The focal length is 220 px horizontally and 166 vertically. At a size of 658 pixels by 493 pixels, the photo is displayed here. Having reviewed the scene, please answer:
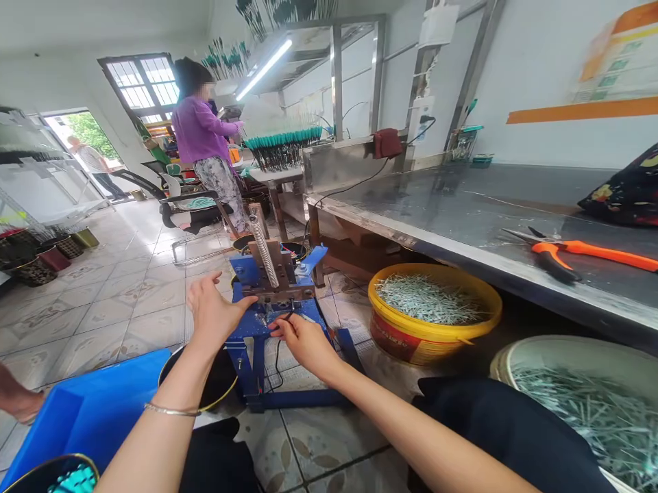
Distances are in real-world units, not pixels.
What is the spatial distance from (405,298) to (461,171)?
75.7 centimetres

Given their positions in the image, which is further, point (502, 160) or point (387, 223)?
point (502, 160)

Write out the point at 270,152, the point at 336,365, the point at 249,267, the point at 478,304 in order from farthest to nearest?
the point at 270,152 > the point at 478,304 > the point at 249,267 > the point at 336,365

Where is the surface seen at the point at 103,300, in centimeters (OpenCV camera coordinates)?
(-155.7, 51.3, 116.9)

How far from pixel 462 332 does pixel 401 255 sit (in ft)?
2.259

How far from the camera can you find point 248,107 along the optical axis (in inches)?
41.81

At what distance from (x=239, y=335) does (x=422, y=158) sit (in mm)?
1072

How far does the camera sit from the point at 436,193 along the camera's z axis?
114.1cm

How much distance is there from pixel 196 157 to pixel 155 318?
1389mm

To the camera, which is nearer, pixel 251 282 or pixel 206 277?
pixel 206 277

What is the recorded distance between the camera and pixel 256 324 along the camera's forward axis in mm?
454

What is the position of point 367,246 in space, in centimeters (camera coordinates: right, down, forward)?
(19.6, 0.1, 131.5)

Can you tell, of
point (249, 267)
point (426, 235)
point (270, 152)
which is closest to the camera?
point (249, 267)

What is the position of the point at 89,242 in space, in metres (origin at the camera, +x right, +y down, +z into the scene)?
(-2.961, -0.068, 2.042)

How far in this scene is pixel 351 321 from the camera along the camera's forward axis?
1.034 meters

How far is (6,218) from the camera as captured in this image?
4.600 ft

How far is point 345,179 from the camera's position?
0.886 meters

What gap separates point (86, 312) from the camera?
41.93 inches

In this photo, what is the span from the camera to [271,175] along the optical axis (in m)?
1.128

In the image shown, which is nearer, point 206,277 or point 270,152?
point 206,277

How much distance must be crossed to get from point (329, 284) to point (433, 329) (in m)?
0.653

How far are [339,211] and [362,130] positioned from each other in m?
0.978

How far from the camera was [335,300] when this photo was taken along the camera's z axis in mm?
1149
